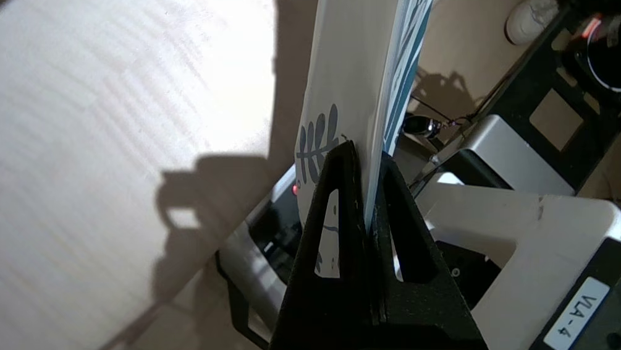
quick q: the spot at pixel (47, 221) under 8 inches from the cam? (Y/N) N
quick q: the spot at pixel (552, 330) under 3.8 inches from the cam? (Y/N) N
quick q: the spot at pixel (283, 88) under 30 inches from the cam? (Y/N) Y
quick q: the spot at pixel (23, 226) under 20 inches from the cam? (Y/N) Y
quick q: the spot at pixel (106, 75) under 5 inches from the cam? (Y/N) N
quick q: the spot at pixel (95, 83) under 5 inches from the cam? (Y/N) N
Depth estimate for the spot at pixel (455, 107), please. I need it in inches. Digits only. 43.8
